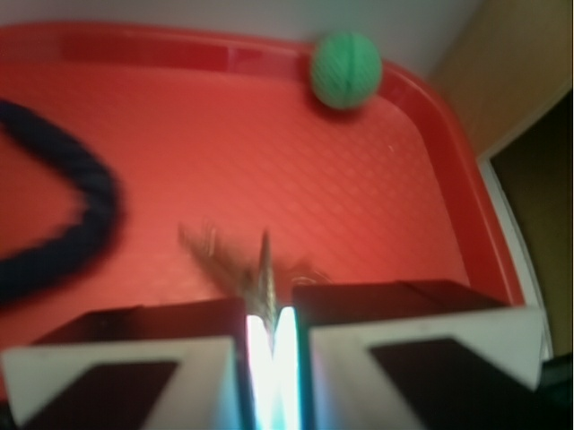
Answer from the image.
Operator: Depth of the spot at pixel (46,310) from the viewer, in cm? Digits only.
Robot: 11.0
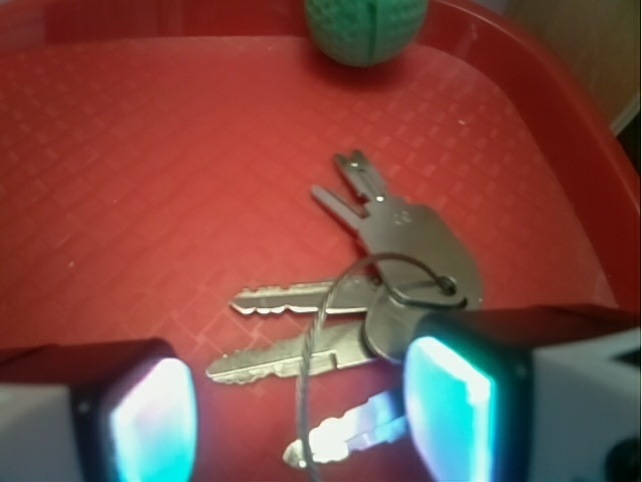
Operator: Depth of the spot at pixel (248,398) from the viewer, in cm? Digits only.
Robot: 7.1
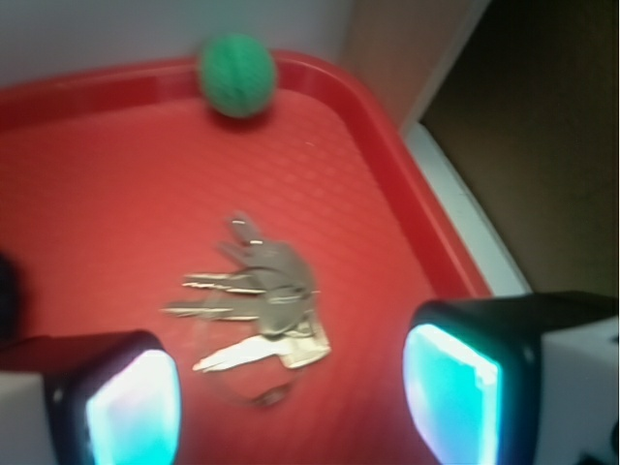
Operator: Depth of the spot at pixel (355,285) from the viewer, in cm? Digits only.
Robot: 14.9
